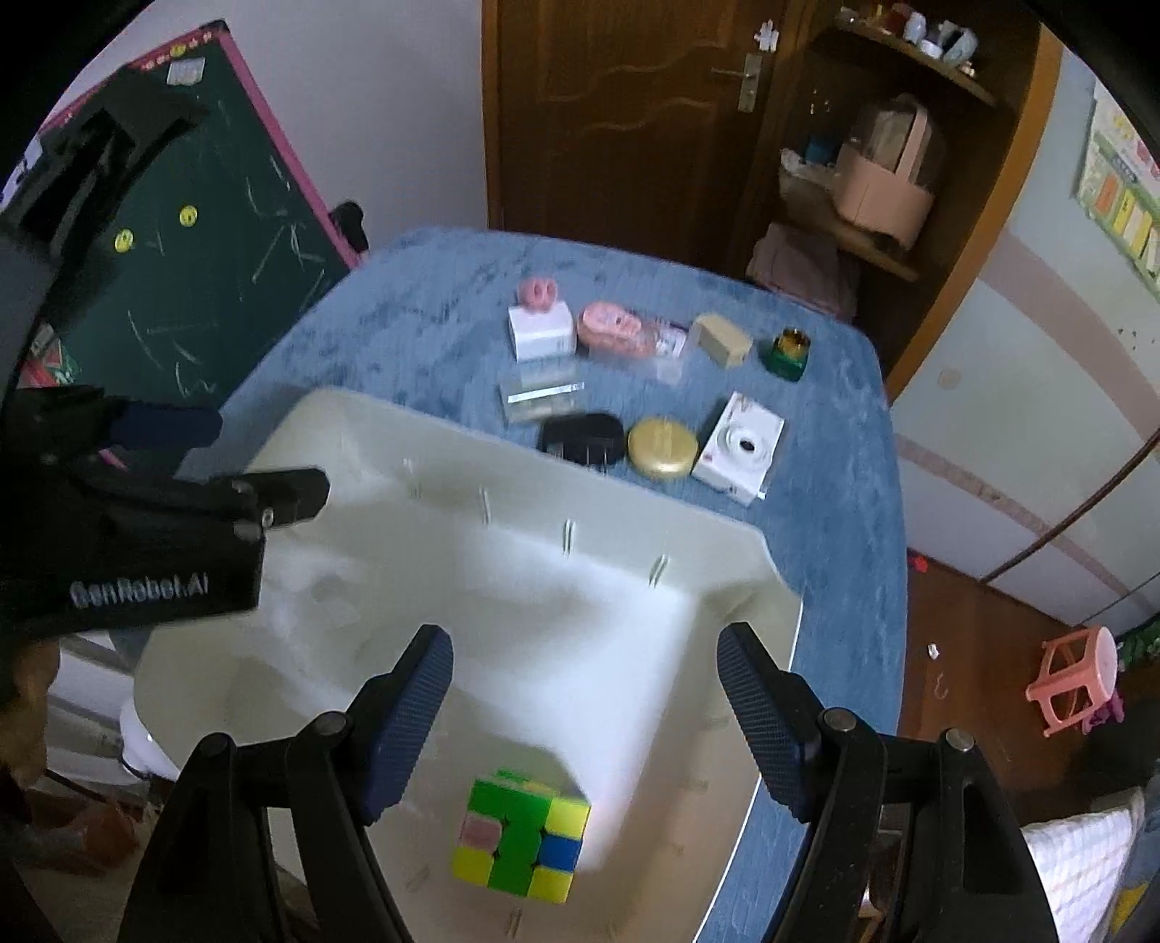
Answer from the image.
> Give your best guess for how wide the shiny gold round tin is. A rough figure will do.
5 cm, roughly.
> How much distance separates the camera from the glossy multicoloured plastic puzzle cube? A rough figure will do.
Estimated at 16 cm.
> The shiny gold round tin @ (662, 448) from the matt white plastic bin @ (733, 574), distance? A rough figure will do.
11 cm
